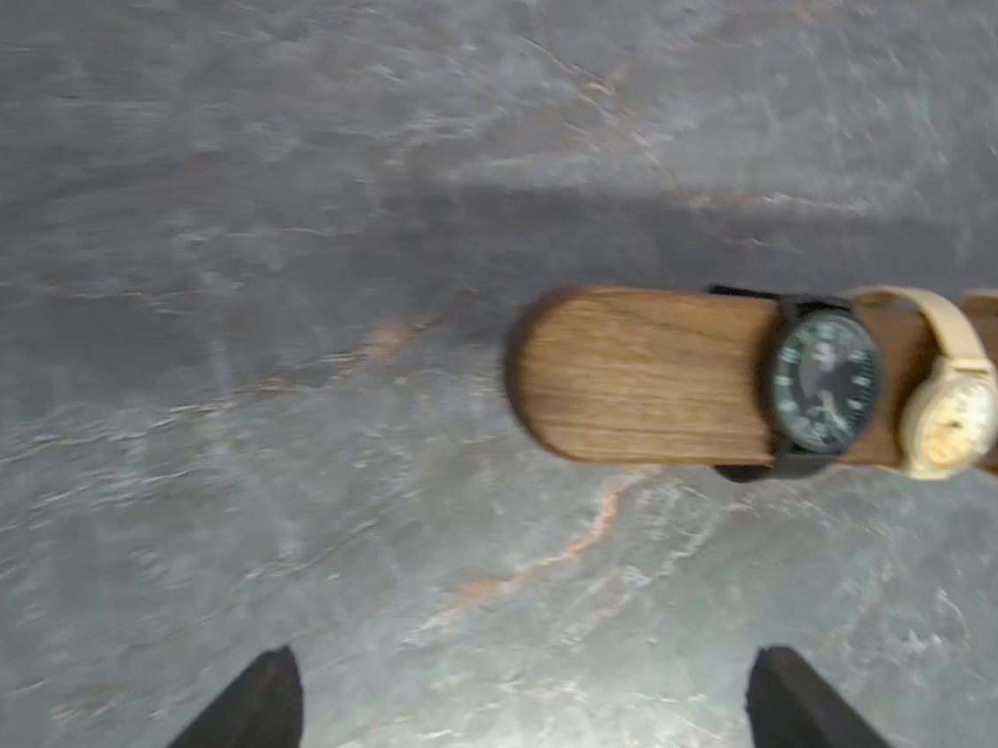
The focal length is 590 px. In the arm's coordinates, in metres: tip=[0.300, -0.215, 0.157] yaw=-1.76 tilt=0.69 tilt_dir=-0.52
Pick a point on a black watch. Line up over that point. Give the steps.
Black watch: at (818, 377)
Spot straight below the gripper: (420, 555)
Gap right in the picture: about 0.107 m
Gap up in the picture: about 0.056 m
Picture right, in the arm's axes = (cos(yaw), sin(yaw)) = (cos(-1.76), sin(-1.76)) = (-0.188, -0.982)
Picture up, in the arm's axes = (-sin(yaw), cos(yaw)) = (0.982, -0.188)
Move = gap right * picture right + gap up * picture up = 0.107 * (-0.188, -0.982) + 0.056 * (0.982, -0.188) = (0.035, -0.116) m
Goal = tip + move = (0.300, -0.215) + (0.035, -0.116) = (0.335, -0.331) m
Distance to move = sqrt(0.035^2 + (-0.116)^2) = 0.121 m
Already lined up (within 0.02 m)? 0.121 >= 0.02, so no
